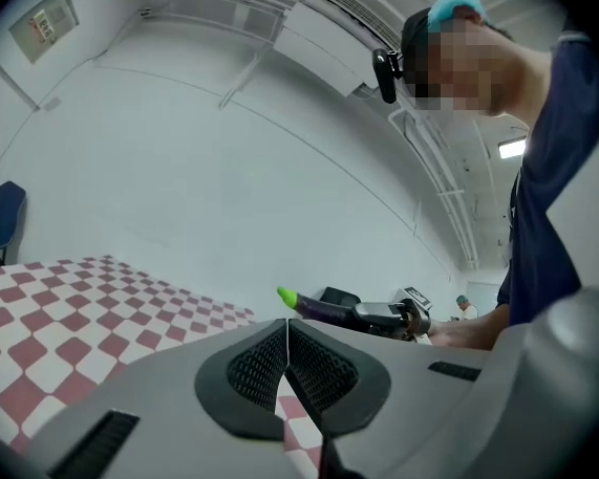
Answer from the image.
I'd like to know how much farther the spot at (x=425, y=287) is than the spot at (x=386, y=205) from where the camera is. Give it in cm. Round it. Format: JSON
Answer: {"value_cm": 45}
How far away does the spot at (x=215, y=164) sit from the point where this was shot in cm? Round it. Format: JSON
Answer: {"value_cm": 89}
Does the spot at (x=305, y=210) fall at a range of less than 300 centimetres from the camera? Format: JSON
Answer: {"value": true}
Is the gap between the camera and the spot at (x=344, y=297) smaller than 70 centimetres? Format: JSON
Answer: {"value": false}
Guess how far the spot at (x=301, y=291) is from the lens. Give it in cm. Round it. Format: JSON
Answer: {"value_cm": 113}
